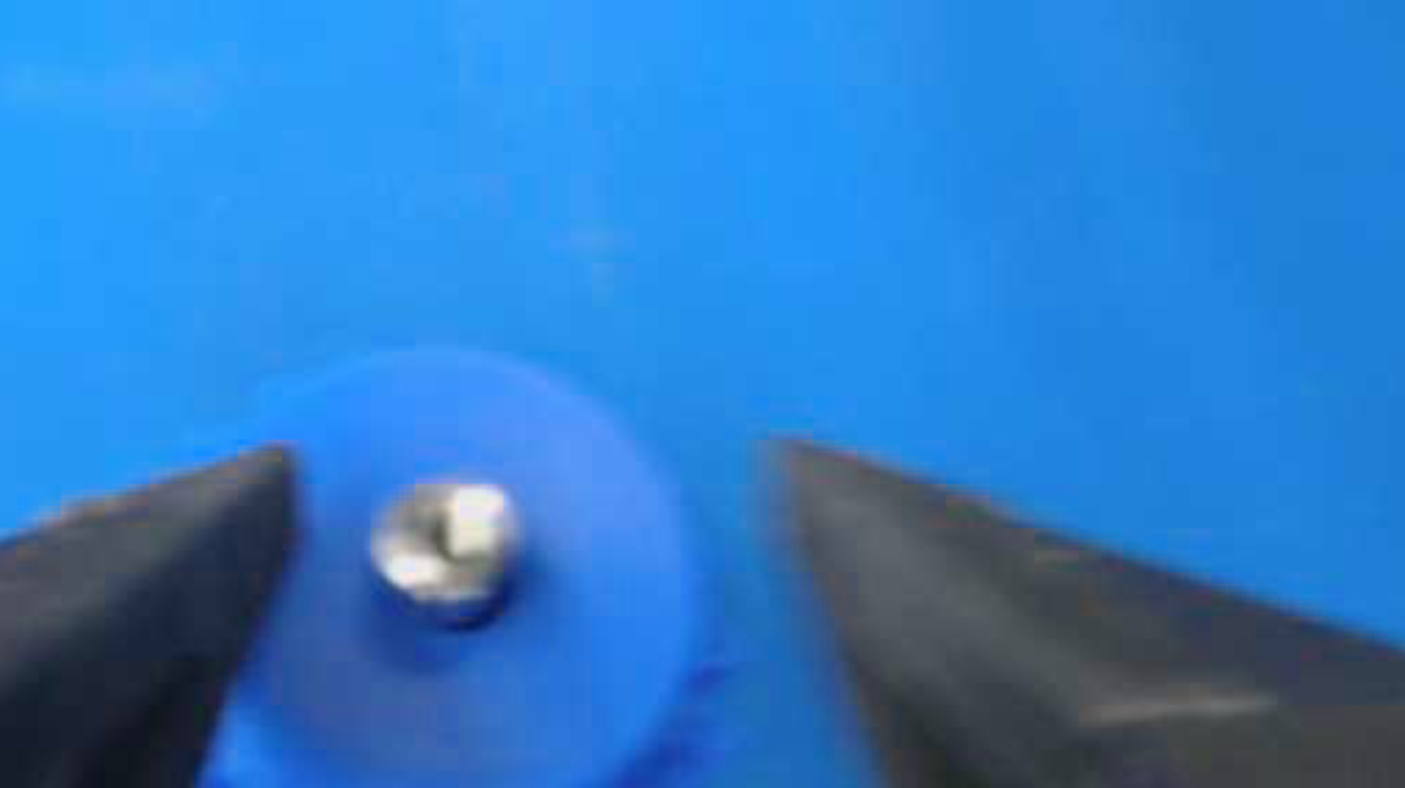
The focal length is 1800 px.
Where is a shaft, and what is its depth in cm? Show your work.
Position in the image: (446, 540)
Opposite edges: (371, 554), (515, 554)
Apparent span = 515 - 371 = 144 px
Actual span ≈ 1.3 cm
Depth = focal length * actual span / apparent span = 1800 * 1.3 / 144 = 16.2 cm
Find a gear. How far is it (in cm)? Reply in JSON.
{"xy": [466, 648], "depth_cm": 16.5}
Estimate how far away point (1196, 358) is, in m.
0.246
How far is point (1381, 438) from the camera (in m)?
0.244
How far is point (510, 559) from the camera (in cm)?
16.6
